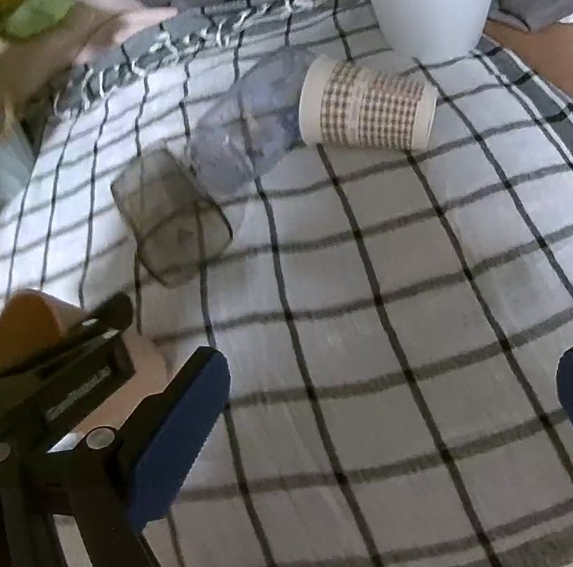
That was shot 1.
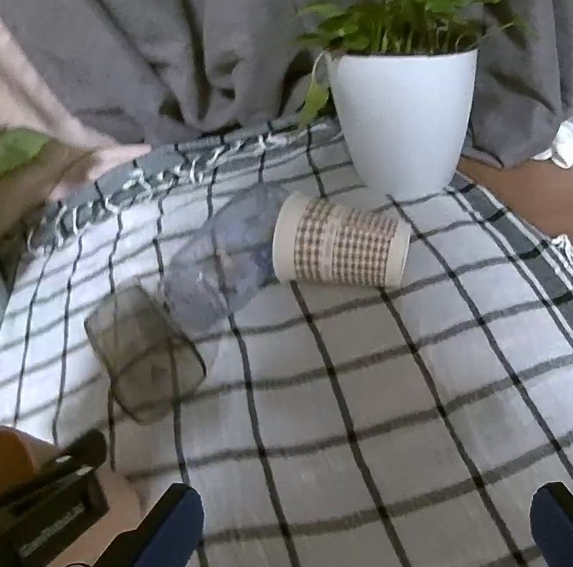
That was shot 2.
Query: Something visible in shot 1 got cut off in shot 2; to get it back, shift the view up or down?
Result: Down
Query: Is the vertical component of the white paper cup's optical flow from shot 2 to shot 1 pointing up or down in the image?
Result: Up
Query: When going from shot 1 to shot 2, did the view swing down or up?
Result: Up
